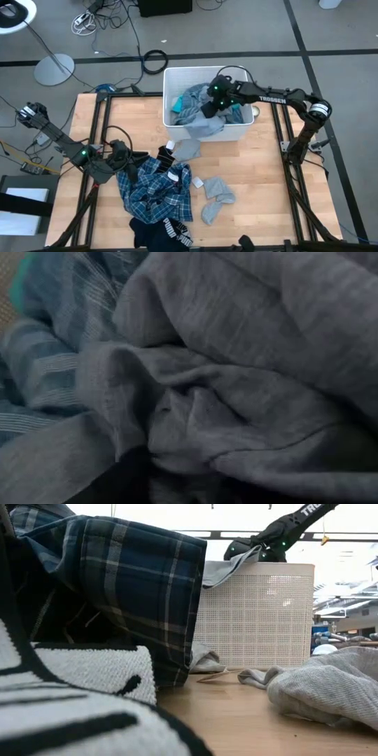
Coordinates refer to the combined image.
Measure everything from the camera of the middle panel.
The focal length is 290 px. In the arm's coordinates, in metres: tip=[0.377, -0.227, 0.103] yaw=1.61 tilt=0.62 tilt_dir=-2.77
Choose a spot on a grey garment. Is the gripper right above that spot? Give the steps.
Grey garment: pixel (236, 408)
Spot straight below the gripper: (192, 459)
Error right in the picture ≈ 0.017 m
Error up in the picture ≈ 0.013 m
Picture right, in the arm's axes = (cos(yaw), sin(yaw)) = (cos(1.61), sin(1.61)) = (-0.039, 0.999)
Picture up, in the arm's axes = (-sin(yaw), cos(yaw)) = (-0.999, -0.039)
Move = error right × picture right + error up × picture up = 0.017 × (-0.039, 0.999) + 0.013 × (-0.999, -0.039) = (-0.014, 0.016) m
Goal = tip + move = (0.377, -0.227) + (-0.014, 0.016) = (0.363, -0.211) m
Distance to move = √((-0.014)² + 0.016²) = 0.021 m
Lined up (within 0.02 m)? 0.021 ≥ 0.02, so no
